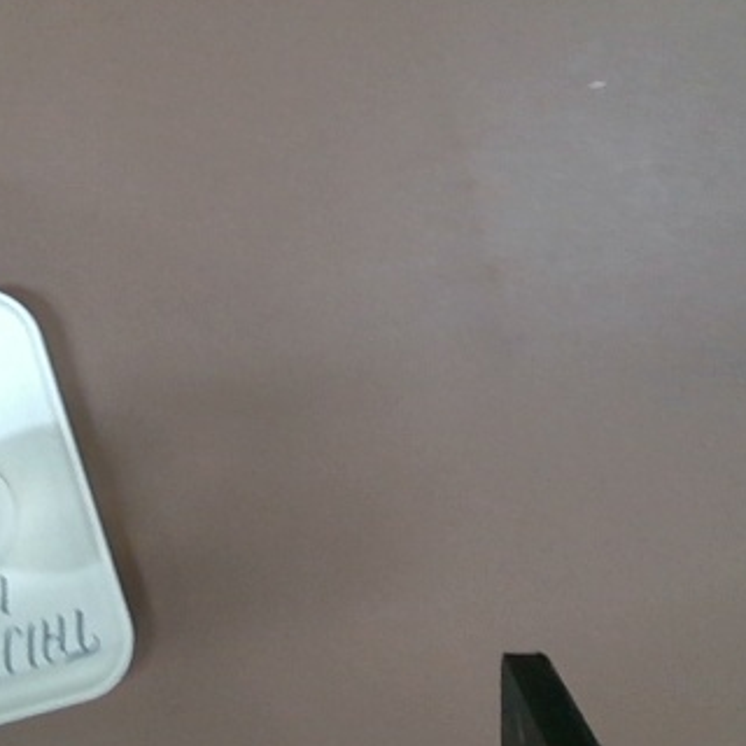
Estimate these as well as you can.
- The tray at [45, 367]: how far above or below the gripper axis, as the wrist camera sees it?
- 0.5 inches up
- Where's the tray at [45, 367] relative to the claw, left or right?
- left
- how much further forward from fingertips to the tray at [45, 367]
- 12.0 inches
